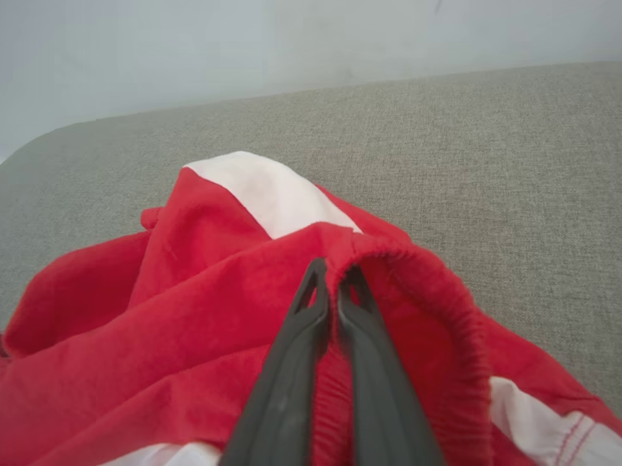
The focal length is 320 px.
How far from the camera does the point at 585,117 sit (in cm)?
16.6

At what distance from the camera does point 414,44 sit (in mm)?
339

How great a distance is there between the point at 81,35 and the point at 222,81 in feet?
0.651

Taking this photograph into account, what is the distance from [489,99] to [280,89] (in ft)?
0.990

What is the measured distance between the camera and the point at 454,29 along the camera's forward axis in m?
0.316

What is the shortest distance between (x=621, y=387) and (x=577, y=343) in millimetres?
18

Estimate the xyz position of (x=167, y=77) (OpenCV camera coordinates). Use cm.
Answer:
(-20.2, -21.9, 46.5)

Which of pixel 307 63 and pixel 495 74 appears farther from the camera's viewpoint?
pixel 307 63

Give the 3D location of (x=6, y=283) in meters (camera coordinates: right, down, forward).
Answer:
(-0.170, 0.028, 0.187)

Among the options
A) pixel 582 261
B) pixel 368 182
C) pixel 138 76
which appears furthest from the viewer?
pixel 138 76

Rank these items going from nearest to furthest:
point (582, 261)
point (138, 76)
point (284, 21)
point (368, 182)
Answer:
point (582, 261)
point (368, 182)
point (284, 21)
point (138, 76)

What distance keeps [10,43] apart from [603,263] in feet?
2.419

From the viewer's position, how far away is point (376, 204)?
159 millimetres

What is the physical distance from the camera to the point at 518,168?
153mm

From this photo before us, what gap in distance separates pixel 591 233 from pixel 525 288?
0.042 m

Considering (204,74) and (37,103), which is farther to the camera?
(37,103)

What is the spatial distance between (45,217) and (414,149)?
232 millimetres

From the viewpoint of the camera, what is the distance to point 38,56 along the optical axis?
0.492m

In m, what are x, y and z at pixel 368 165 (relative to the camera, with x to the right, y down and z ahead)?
(0.033, -0.038, 0.178)

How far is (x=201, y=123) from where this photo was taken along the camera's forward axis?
24.4 cm

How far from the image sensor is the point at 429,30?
32.4 cm

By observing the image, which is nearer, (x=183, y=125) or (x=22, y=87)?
(x=183, y=125)

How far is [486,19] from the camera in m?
0.300
